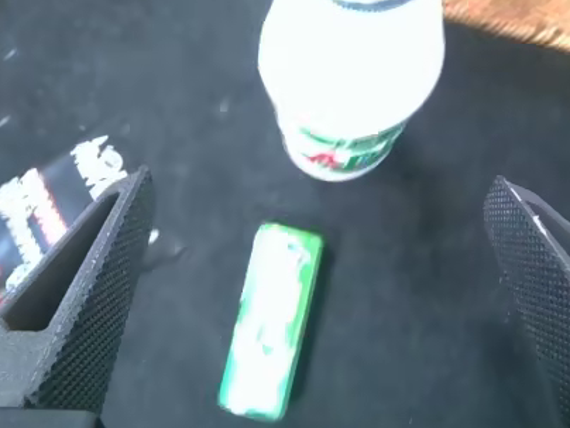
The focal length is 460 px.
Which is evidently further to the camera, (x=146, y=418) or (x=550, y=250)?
(x=146, y=418)

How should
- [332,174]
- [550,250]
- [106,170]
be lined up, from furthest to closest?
[106,170] → [332,174] → [550,250]

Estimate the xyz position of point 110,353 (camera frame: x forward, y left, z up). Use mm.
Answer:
(103, 39, -32)

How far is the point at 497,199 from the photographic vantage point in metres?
0.123

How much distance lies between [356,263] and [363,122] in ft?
0.353

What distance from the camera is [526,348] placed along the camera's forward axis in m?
0.210

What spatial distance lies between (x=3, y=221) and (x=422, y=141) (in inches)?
7.76

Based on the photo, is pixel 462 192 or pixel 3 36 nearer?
pixel 462 192

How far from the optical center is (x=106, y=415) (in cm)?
22.9

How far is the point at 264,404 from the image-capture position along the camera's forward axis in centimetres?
20.3

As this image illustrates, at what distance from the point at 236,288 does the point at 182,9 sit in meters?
0.145

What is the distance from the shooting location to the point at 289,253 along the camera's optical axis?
20.5 centimetres

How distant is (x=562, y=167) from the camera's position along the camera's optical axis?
21.1 cm

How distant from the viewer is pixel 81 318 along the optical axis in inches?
3.59

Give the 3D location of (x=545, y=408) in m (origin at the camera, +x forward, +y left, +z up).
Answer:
(0.208, -0.119, -0.089)

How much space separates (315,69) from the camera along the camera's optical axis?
4.32 inches

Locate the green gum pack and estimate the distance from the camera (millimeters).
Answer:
(271, 321), 204 millimeters

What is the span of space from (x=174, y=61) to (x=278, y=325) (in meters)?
0.141
